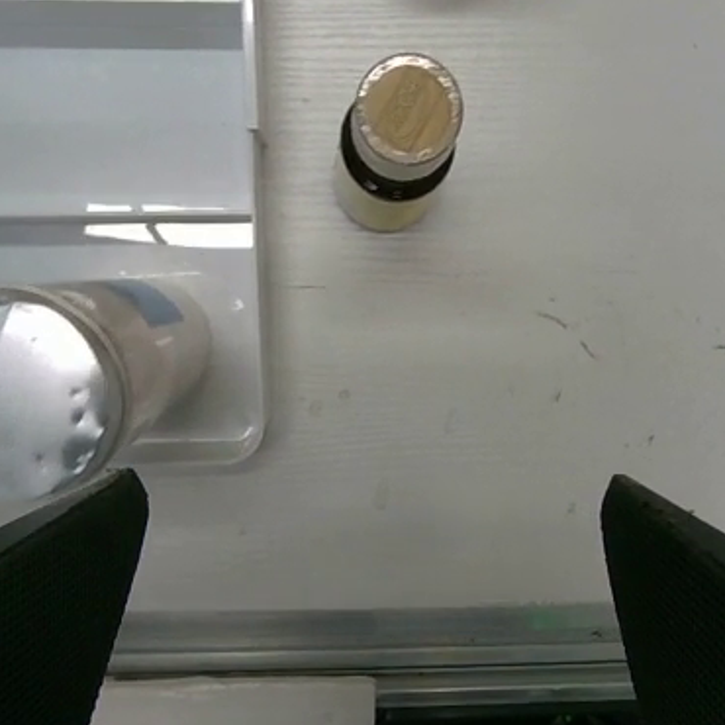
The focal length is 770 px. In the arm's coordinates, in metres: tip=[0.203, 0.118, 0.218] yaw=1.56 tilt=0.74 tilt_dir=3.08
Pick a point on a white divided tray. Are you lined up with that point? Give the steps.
White divided tray: at (18, 102)
Where the gripper would land if it went straight down: (370, 377)
Error right in the picture ~ -0.149 m
Error up in the picture ~ 0.117 m
Picture right, in the arm's axes = (cos(yaw), sin(yaw)) = (cos(1.56), sin(1.56)) = (0.011, 1.000)
Picture up, in the arm's axes = (-sin(yaw), cos(yaw)) = (-1.000, 0.011)
Move = error right * picture right + error up * picture up = -0.149 * (0.011, 1.000) + 0.117 * (-1.000, 0.011) = (-0.119, -0.148) m
Goal = tip + move = (0.203, 0.118) + (-0.119, -0.148) = (0.084, -0.030) m
Distance to move = sqrt((-0.119)**2 + (-0.148)**2) = 0.190 m
Lined up (within 0.02 m)? 0.190 >= 0.02, so no
